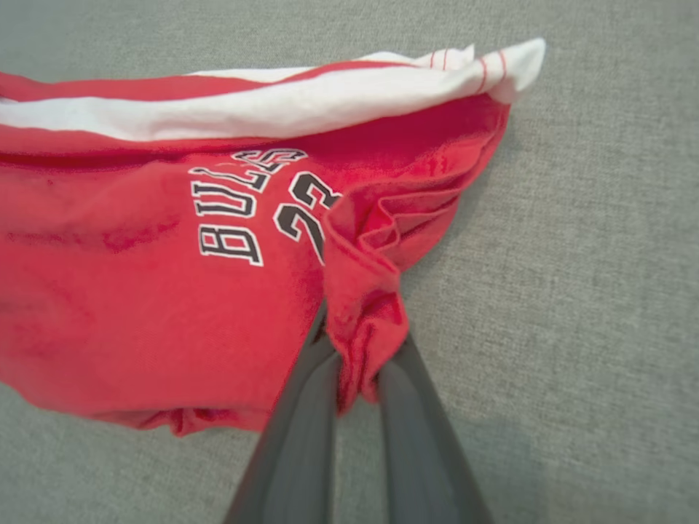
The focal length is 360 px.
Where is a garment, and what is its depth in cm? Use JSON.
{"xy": [129, 220], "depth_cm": 12.7}
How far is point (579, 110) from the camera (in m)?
0.136
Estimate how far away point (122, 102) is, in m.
0.141
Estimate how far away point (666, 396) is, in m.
0.099
